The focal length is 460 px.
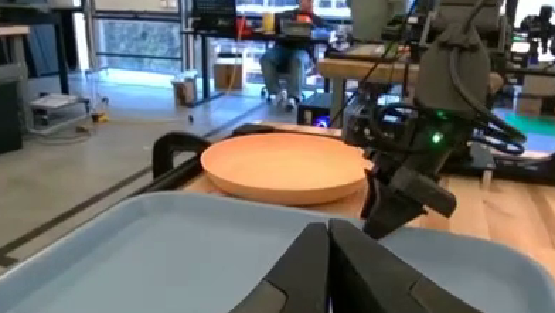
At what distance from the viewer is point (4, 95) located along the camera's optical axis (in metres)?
3.01

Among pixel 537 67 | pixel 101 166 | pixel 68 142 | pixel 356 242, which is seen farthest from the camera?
pixel 68 142

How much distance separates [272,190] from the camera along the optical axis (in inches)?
22.52

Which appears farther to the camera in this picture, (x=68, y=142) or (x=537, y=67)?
(x=68, y=142)

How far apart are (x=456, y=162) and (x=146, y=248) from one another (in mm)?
494

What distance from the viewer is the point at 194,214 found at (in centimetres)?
54.3

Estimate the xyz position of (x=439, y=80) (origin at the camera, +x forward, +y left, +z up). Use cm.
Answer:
(39.0, -13.8, 6.5)

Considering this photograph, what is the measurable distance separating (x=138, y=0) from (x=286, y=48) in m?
1.88

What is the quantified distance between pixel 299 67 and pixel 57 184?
2.00 meters

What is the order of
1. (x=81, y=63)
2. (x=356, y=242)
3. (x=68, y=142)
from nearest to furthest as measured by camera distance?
(x=356, y=242) → (x=68, y=142) → (x=81, y=63)

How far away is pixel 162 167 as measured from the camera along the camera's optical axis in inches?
28.56

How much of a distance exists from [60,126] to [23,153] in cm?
50.0

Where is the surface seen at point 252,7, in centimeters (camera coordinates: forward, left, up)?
(448.2, 24.1, 144.8)

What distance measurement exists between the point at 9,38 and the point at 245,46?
1967 mm

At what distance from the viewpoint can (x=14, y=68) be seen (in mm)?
3211

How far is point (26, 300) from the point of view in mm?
384

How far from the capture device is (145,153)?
3.16m

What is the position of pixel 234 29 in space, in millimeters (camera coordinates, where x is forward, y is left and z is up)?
(4005, 375, 1108)

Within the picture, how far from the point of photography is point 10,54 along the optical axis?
3507 mm

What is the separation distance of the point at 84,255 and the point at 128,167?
254.2 cm

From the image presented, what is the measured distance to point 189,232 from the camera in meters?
0.51

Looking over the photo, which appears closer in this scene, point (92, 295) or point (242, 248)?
point (92, 295)
